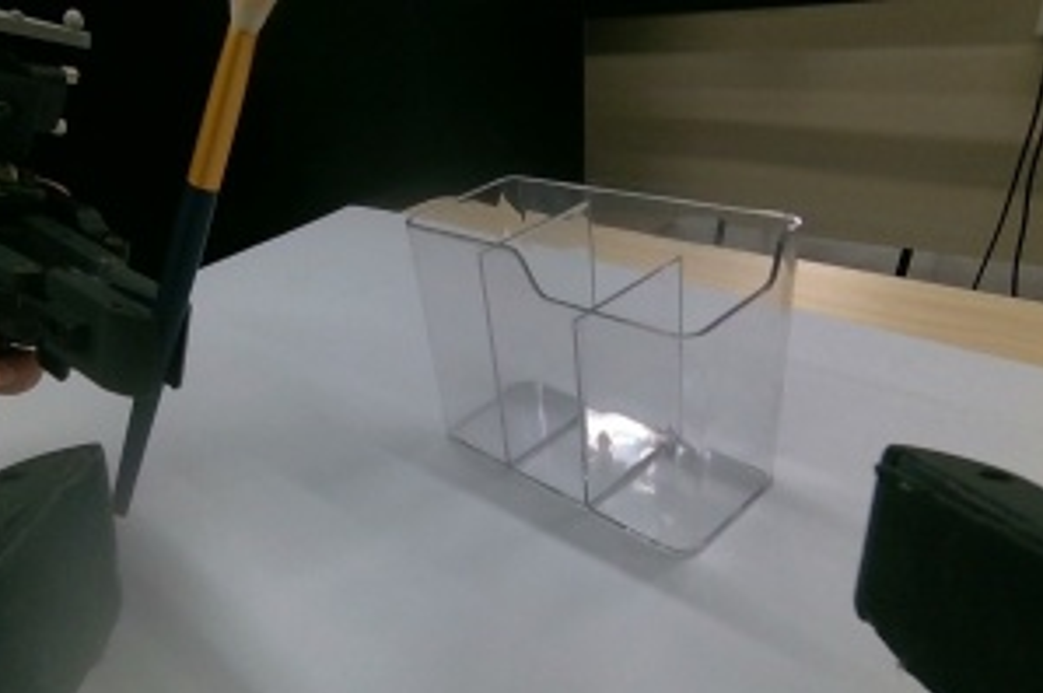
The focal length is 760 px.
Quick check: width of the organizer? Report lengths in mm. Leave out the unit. 130
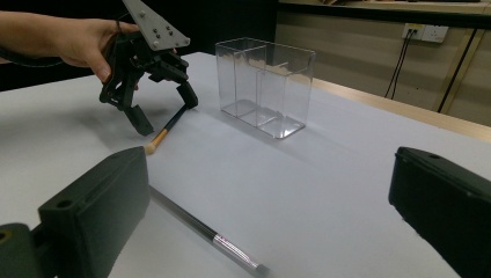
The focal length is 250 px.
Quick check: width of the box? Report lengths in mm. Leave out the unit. 130
